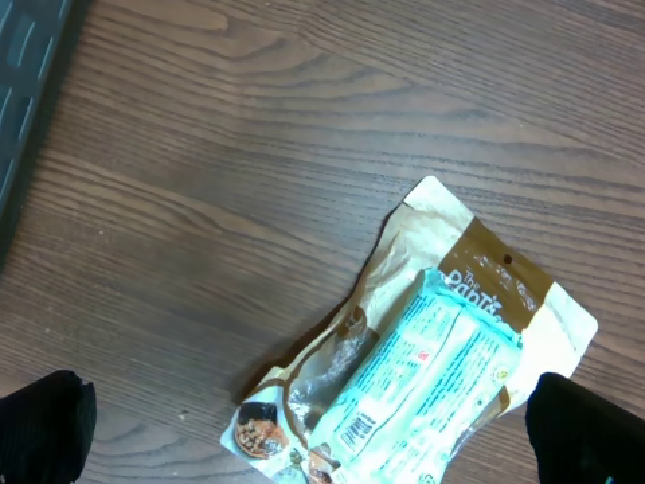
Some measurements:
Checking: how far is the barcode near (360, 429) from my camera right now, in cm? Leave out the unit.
25.6
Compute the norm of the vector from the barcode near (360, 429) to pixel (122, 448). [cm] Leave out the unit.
17.3
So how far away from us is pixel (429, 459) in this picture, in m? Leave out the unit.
0.251
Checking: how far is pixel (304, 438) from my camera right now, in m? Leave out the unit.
0.267
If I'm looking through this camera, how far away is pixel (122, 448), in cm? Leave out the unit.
29.8
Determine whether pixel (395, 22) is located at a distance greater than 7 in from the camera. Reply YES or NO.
YES
